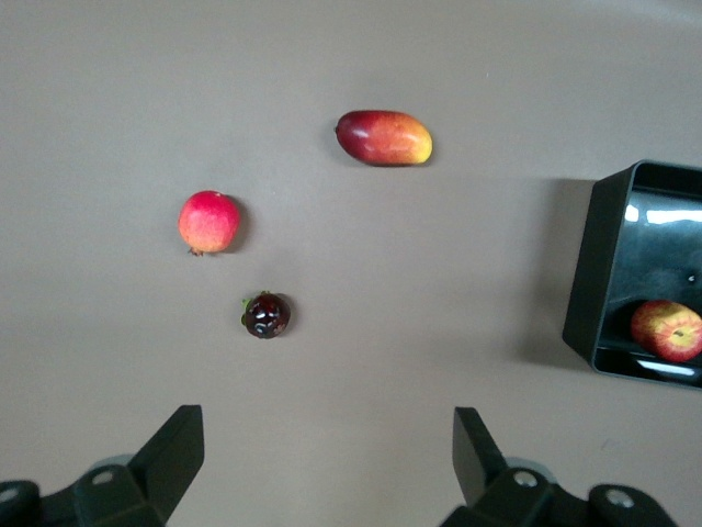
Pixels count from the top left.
Compute the depth of pixel x=318, y=296 in camera coordinates. (Unit: centimetres) Answer: 59.1 cm
Where along the depth axis is pixel x=57, y=361, counting from the camera? (Unit: centimetres) Answer: 62.2 cm
In the actual world, pixel x=396, y=348 is how far from pixel x=318, y=296? (Unit: centimetres) Answer: 13.0 cm
What's the camera depth reading for pixel x=250, y=223? (Unit: centimetres) Answer: 58.7 cm
Based on this photo, what's the distance between pixel x=57, y=361 and pixel x=250, y=223? (Unit: centimetres) Answer: 35.8 cm
